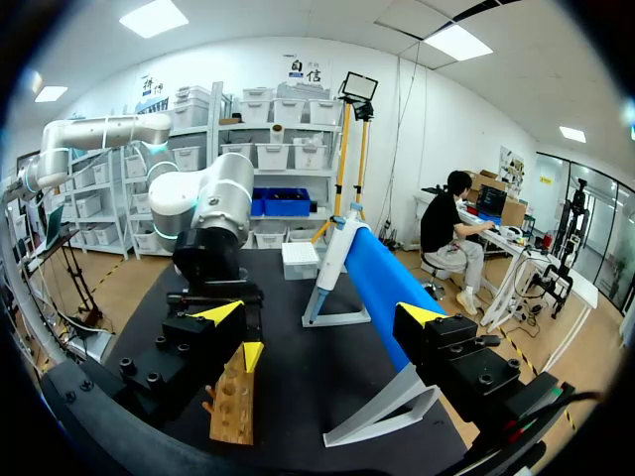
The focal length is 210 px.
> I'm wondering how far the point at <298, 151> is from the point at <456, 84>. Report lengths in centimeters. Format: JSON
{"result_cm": 277.2}
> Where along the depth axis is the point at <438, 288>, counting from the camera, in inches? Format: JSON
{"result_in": 71.1}
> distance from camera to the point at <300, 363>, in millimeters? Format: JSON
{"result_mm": 351}
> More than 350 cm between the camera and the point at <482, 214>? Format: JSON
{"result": false}
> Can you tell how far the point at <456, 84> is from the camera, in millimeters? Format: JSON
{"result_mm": 2090}
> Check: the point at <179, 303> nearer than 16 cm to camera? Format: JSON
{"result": false}
